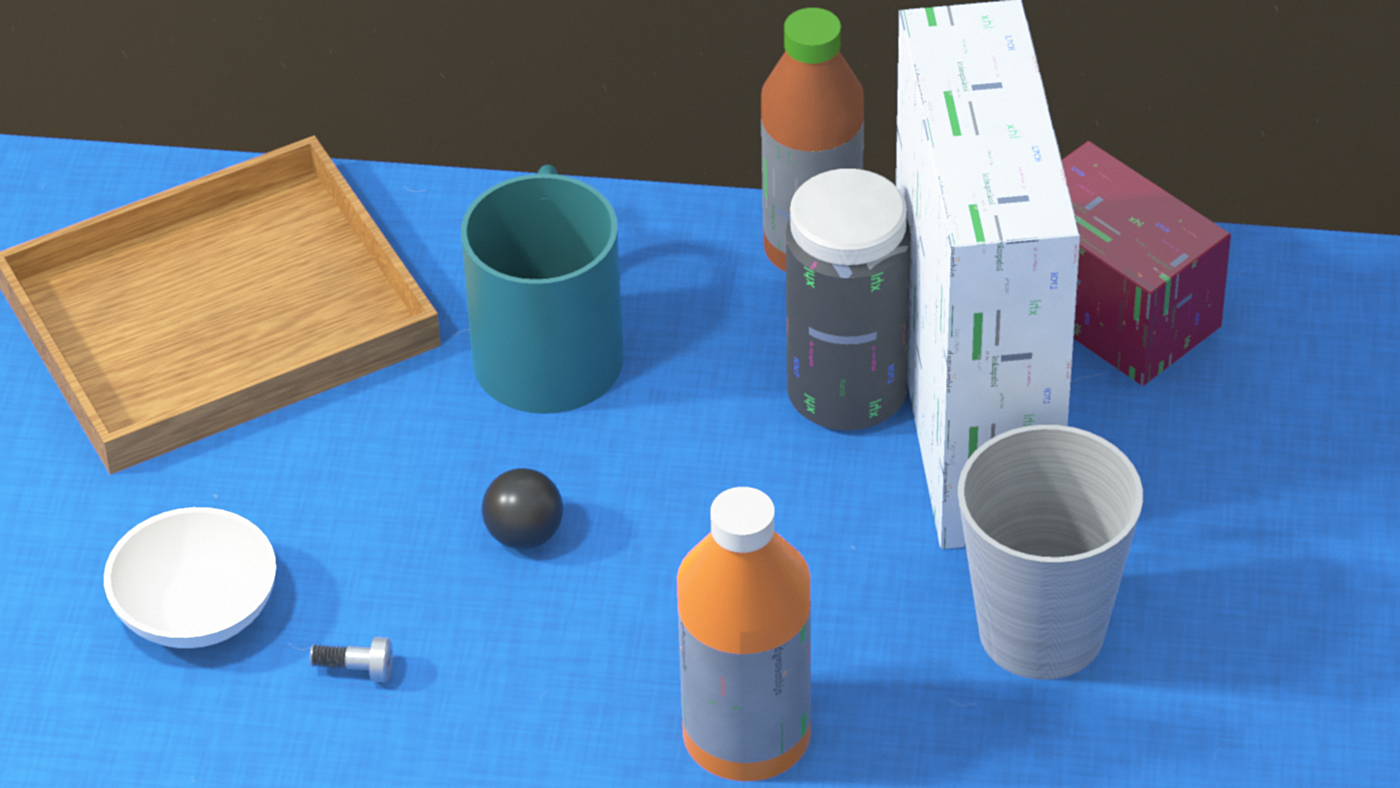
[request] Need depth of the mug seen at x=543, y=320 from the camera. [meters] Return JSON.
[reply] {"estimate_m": 2.18}
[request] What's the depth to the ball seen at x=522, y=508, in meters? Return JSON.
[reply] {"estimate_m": 2.13}
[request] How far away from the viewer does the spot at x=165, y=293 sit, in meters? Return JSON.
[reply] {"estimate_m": 2.29}
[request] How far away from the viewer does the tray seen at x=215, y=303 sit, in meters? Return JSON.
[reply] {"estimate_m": 2.29}
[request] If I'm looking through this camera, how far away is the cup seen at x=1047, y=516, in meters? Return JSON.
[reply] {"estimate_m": 2.10}
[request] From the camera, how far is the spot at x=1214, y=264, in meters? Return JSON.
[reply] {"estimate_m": 2.22}
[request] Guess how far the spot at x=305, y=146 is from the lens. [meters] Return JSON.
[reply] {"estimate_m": 2.34}
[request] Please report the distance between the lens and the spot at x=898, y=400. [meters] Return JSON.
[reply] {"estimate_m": 2.21}
